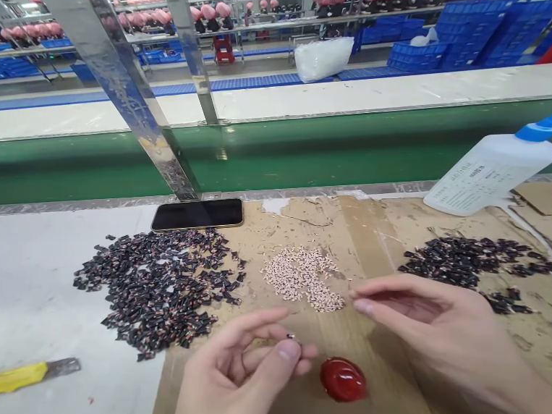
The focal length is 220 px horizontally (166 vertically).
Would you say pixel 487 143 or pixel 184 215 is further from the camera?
pixel 184 215

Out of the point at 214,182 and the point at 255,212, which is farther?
the point at 214,182

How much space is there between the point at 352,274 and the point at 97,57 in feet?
1.429

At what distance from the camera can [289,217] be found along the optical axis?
394 millimetres

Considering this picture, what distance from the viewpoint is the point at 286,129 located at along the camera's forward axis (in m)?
0.647

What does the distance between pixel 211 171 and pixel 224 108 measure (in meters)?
0.450

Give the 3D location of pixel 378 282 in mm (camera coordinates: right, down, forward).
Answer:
(89, 87, 211)

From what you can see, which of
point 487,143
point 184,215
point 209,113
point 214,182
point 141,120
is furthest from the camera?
point 209,113

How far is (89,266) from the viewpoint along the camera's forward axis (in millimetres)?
317

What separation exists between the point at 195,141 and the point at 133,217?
1.123 feet

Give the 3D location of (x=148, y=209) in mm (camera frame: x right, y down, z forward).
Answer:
(-246, 7, 409)

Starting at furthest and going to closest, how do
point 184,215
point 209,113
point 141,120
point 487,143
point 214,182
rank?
1. point 209,113
2. point 214,182
3. point 184,215
4. point 487,143
5. point 141,120

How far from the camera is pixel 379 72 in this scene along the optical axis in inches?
127.28

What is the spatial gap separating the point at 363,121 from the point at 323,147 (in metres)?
0.206

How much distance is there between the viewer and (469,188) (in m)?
0.351

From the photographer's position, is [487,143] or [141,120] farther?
[487,143]

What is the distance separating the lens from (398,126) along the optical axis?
639 mm

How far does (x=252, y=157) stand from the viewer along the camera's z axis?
1.777ft

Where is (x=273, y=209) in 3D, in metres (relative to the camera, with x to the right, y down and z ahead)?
(-0.006, 0.005, 0.406)

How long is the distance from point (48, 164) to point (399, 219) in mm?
913

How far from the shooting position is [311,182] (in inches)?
19.08

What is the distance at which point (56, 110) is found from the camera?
85.6 cm

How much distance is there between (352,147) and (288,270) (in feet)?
1.408
